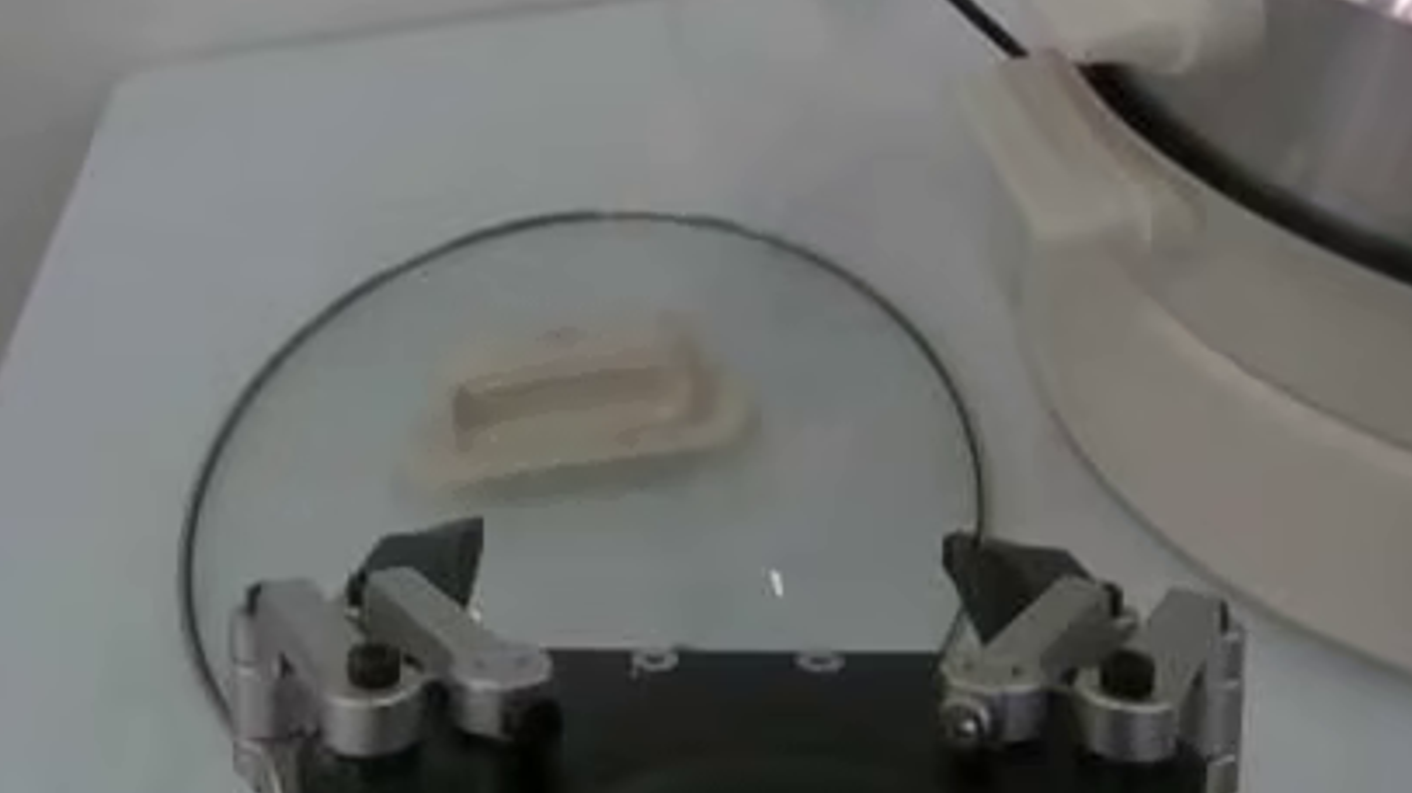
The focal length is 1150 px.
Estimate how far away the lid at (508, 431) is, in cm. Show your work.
Physical size ≈ 27.7 cm
Endpoints: (230, 433), (971, 430)
Apparent size = sqrt((971 - 230)^2 + (433 - 430)^2) = 741 px
Depth = focal length * physical size / apparent size = 1150 * 27.7 / 741 = 43.0 cm
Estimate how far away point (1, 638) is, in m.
0.380
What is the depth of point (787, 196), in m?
0.522
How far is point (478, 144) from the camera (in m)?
0.559
